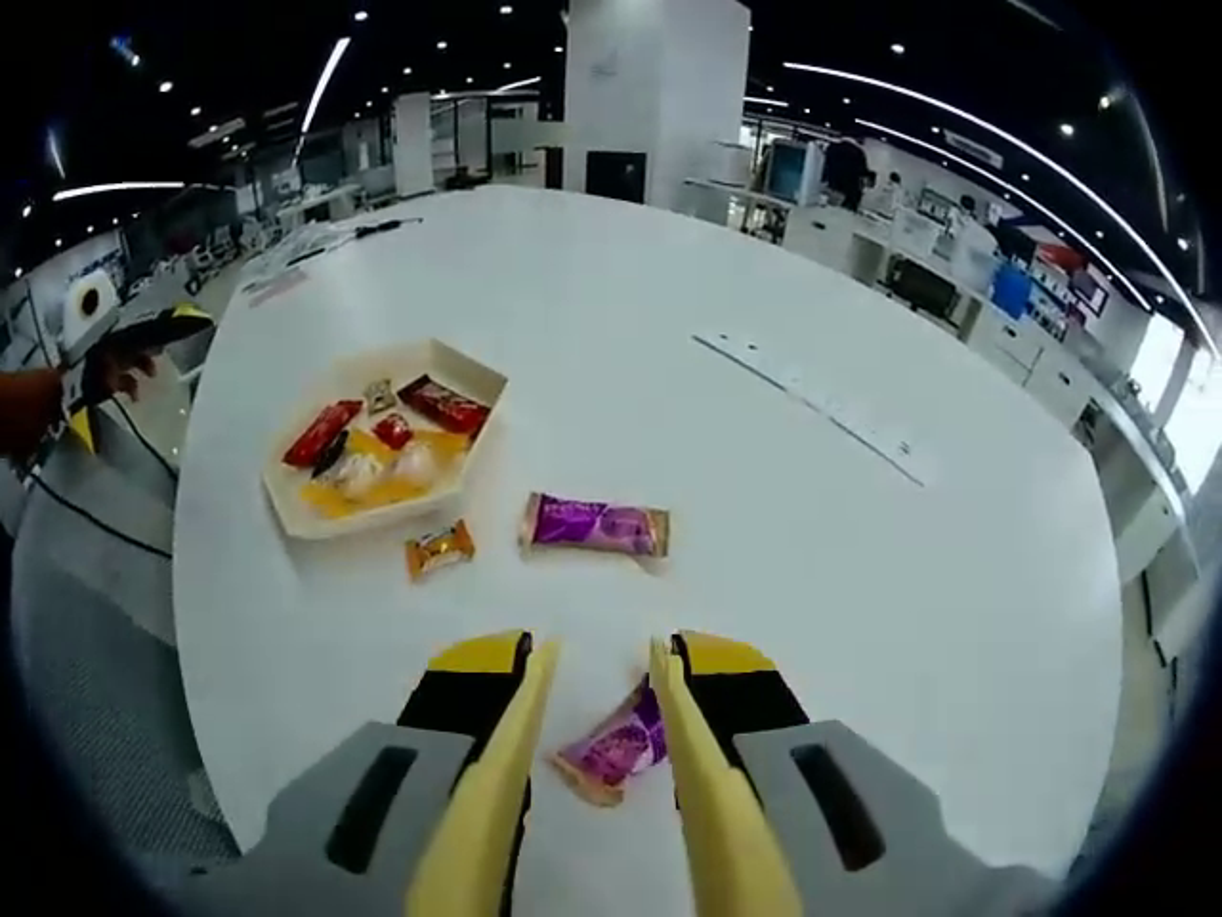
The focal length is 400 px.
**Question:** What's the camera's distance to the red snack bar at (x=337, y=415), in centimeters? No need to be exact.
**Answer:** 29 cm

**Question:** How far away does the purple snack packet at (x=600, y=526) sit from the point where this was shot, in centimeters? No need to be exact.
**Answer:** 23 cm

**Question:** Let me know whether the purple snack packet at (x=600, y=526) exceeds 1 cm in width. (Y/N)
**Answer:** Y

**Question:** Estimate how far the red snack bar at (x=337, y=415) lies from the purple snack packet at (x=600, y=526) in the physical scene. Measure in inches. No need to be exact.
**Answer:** 10 in

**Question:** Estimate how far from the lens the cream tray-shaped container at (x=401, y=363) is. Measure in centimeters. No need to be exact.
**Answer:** 34 cm

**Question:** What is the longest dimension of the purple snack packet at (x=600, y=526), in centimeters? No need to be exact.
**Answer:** 9 cm

